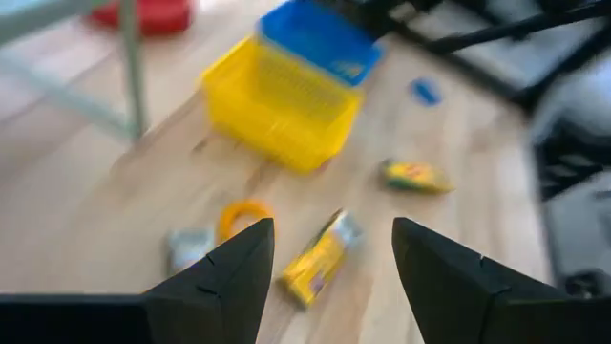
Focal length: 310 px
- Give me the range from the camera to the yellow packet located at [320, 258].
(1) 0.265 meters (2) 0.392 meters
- 1
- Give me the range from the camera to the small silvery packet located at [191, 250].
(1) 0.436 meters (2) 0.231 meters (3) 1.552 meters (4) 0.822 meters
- 2
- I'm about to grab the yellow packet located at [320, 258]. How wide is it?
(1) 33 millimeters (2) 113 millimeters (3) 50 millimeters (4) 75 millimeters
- 1
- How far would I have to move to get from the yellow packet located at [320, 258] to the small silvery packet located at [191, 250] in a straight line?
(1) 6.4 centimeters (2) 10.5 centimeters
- 2
